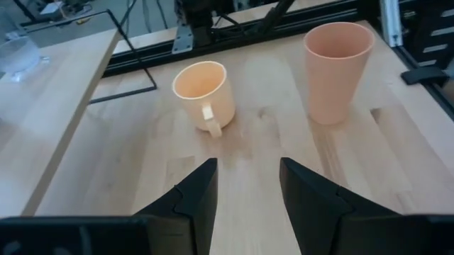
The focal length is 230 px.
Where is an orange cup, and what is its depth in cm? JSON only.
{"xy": [337, 71], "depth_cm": 26.5}
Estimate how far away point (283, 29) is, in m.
0.516
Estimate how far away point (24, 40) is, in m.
0.370
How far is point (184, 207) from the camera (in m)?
0.062
